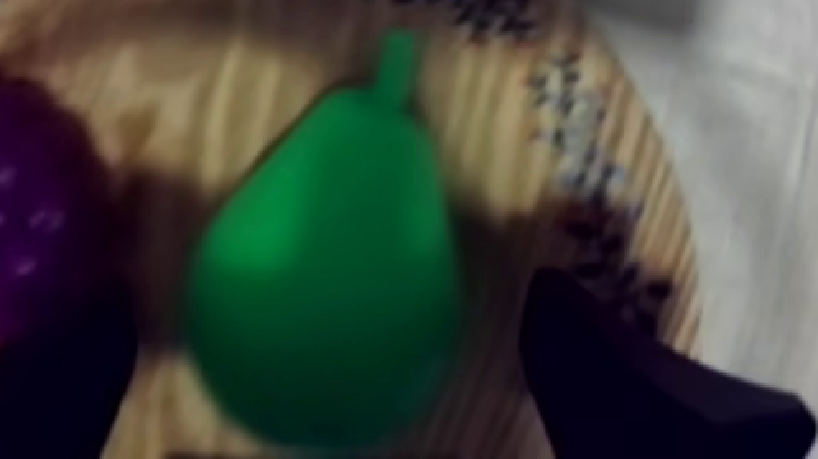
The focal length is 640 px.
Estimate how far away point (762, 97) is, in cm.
16.0
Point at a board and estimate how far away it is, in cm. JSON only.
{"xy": [274, 20], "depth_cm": 16.6}
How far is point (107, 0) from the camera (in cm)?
17.2
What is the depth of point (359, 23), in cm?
16.2
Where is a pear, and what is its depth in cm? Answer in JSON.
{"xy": [325, 270], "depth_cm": 12.4}
